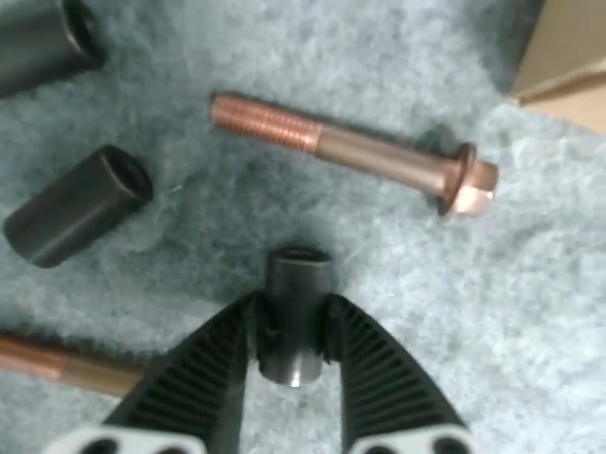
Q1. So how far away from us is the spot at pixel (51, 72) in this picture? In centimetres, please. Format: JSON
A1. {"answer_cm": 10.4}

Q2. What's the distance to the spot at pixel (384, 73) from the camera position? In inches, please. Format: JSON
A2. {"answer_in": 4.3}

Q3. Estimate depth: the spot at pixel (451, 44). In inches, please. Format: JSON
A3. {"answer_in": 4.3}

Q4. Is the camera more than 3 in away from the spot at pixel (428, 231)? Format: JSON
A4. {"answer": true}

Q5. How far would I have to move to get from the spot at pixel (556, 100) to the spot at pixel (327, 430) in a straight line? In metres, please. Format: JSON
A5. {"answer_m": 0.106}

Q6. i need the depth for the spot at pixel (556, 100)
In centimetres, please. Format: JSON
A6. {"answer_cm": 9.4}

